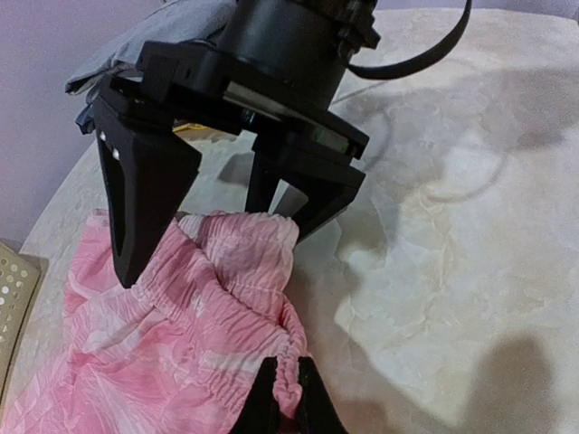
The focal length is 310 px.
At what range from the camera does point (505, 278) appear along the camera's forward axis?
0.407ft

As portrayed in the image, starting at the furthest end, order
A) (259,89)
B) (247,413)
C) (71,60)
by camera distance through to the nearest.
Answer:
(71,60), (259,89), (247,413)

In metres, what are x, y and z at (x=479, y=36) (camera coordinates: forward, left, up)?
(0.236, -0.196, 0.179)

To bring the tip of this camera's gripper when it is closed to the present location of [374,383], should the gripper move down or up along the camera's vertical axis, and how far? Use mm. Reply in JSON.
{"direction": "down", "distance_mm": 27}

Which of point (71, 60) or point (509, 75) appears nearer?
point (509, 75)

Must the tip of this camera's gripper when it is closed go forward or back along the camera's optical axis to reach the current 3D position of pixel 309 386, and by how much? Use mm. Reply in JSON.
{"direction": "back", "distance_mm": 19}

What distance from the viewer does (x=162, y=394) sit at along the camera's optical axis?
0.14 meters

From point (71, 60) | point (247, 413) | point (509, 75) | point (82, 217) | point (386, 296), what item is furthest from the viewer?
point (71, 60)

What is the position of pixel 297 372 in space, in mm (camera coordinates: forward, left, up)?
(86, -3, -49)

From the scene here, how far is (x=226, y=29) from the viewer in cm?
10.8

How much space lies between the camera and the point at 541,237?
0.12 meters

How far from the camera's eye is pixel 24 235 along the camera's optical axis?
40.3 cm

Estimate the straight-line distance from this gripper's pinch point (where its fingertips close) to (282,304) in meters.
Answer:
0.04

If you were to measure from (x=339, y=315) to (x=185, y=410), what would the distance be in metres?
0.10

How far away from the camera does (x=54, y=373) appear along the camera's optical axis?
0.19 m

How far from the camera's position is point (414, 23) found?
29.1 centimetres

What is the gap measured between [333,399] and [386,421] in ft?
0.09

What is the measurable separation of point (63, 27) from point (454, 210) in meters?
0.63

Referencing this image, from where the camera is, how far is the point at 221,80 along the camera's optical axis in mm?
80

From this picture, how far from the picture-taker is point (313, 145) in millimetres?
118

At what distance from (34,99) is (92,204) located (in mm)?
266

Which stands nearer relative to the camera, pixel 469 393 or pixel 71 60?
pixel 469 393

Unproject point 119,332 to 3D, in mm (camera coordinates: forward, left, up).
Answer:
(159, 102, -73)

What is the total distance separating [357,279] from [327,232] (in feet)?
0.12

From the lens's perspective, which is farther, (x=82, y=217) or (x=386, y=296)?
(x=82, y=217)

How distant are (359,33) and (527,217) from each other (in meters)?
0.13

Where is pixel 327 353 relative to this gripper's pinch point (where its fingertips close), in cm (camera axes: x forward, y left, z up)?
(4.8, -1.9, -1.8)
